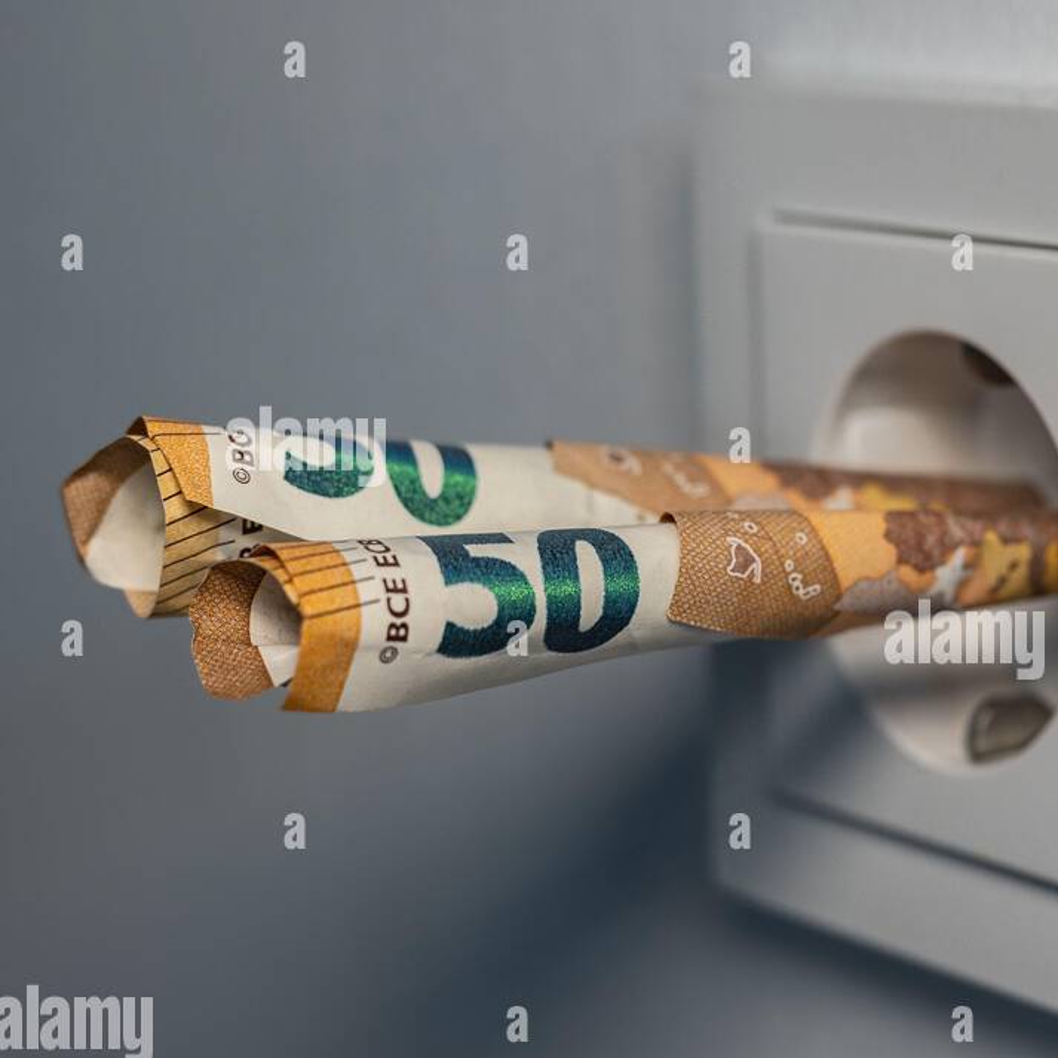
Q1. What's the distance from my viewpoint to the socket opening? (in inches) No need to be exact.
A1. 13

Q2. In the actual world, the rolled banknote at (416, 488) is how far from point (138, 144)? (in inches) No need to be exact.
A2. 5

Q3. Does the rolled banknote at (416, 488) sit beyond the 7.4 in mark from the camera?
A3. Yep.

